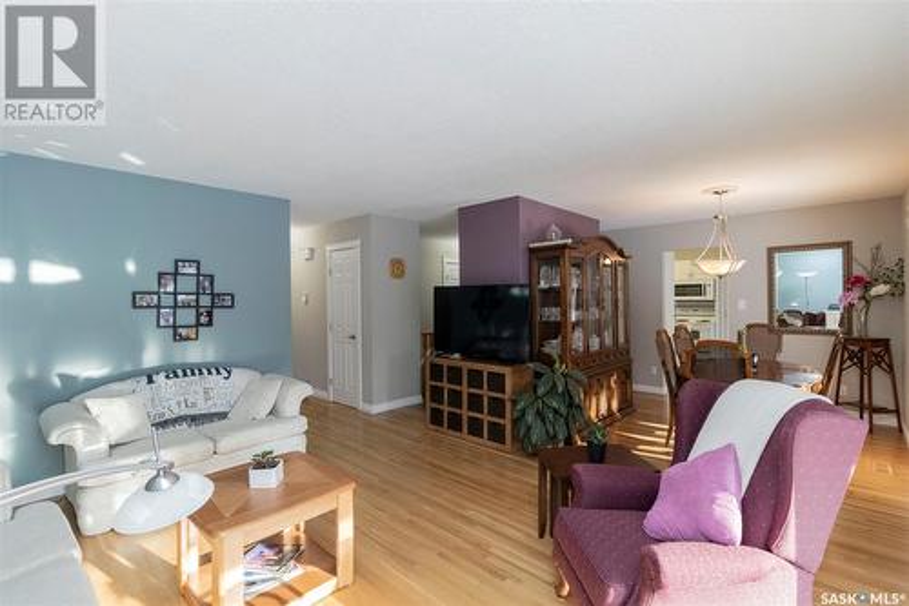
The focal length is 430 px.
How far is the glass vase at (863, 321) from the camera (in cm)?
434.8
